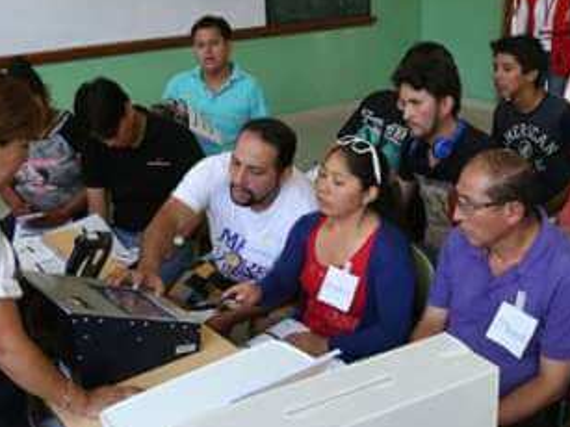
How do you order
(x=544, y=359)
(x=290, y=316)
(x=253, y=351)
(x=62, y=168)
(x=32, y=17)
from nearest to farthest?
1. (x=253, y=351)
2. (x=544, y=359)
3. (x=290, y=316)
4. (x=62, y=168)
5. (x=32, y=17)

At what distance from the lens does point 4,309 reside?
1280 millimetres

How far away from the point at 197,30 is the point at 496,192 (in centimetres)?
220

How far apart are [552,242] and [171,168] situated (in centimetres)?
156

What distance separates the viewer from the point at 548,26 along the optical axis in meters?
5.73

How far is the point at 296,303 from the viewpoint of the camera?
7.31ft

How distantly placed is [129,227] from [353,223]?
1.19 metres

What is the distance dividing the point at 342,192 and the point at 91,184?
1277mm

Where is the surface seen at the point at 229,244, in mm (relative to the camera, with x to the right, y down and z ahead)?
(-176, 101, 2412)

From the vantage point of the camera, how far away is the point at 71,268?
79.4 inches

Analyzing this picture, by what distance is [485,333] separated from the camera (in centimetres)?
176

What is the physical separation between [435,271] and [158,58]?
416cm

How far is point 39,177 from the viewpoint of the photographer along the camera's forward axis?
3.03 meters

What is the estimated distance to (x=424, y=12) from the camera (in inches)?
286

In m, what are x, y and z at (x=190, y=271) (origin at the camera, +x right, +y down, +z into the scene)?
(-0.31, 0.20, 2.48)

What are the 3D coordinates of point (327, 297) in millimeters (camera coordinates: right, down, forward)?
(119, 233, 2019)

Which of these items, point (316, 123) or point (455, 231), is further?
point (316, 123)

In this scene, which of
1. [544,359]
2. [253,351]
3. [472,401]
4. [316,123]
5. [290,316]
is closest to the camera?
[472,401]

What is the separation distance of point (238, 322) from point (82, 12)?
145 inches

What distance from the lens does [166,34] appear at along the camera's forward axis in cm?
566

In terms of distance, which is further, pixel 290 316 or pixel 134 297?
pixel 290 316

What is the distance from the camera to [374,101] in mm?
2965

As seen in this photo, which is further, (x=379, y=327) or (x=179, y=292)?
(x=179, y=292)
